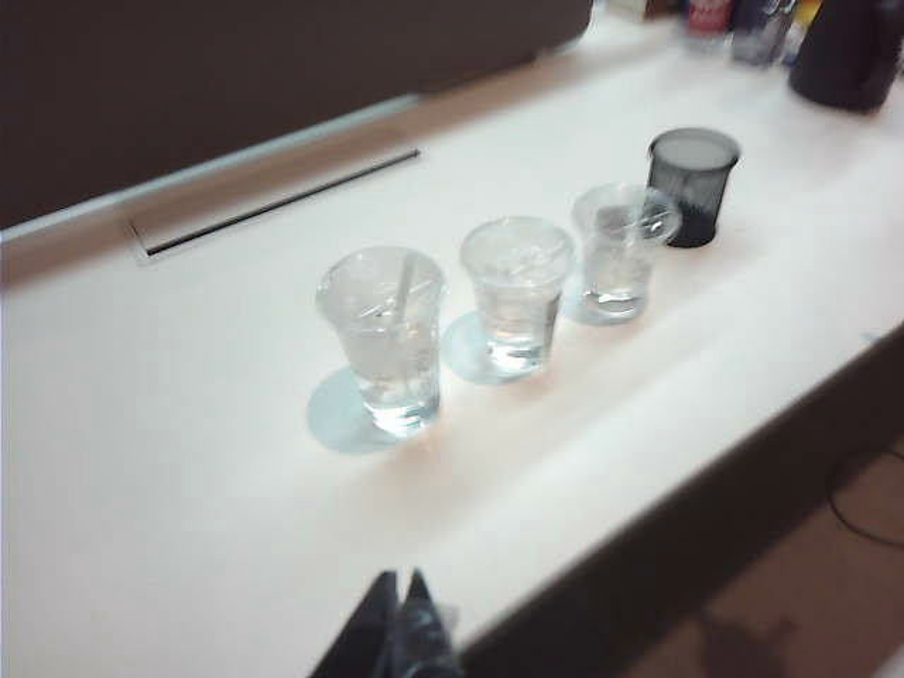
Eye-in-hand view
Robot, how far are your fingertips from the large cup at pixel (382, 295), in millimeters?
390 mm

